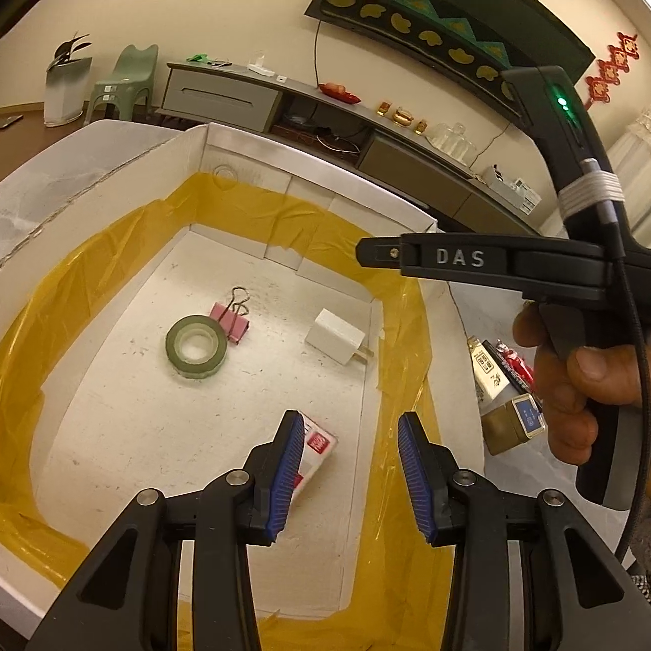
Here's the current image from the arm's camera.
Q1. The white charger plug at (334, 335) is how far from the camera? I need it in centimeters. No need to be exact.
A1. 25 cm from the camera.

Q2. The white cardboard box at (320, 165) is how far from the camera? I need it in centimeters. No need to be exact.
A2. 22 cm from the camera.

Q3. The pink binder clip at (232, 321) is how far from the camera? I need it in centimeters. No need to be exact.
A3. 23 cm from the camera.

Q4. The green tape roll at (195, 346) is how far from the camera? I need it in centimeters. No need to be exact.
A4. 21 cm from the camera.

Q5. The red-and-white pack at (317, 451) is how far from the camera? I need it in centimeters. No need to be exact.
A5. 20 cm from the camera.

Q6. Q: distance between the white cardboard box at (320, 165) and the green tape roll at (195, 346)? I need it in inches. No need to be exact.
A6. Roughly 7 in in a straight line.

